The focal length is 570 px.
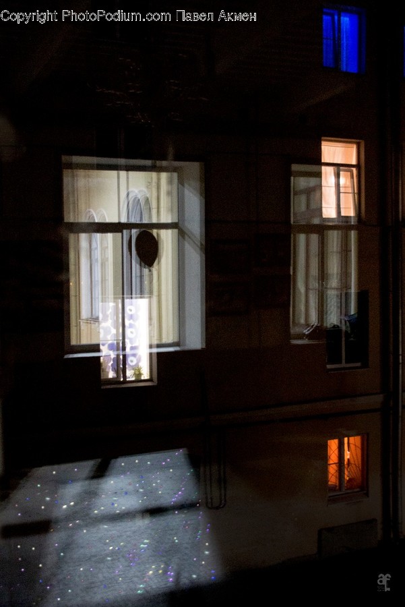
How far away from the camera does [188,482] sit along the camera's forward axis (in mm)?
4555

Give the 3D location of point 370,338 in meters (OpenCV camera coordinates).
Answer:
(1.62, 0.34, 5.49)

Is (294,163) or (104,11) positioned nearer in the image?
(104,11)

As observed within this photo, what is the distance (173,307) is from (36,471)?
1585mm

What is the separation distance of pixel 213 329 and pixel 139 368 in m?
0.69

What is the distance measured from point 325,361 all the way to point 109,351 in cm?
205

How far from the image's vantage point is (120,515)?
4.32 m

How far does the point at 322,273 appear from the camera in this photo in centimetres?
519

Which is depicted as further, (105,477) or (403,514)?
(403,514)

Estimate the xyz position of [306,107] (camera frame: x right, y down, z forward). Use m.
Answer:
(0.93, -1.75, 5.09)

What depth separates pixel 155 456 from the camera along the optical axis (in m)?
4.48

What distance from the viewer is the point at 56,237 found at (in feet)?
13.5

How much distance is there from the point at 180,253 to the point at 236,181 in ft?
2.63

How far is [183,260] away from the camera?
15.0 ft

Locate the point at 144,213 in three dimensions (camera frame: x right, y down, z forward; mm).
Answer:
(-449, -697, 4410)

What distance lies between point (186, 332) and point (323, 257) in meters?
1.51

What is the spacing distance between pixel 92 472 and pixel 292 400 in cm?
186

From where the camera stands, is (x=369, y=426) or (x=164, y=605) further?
(x=369, y=426)

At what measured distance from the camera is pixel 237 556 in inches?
186

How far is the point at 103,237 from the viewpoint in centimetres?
425

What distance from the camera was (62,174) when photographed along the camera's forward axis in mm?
4133
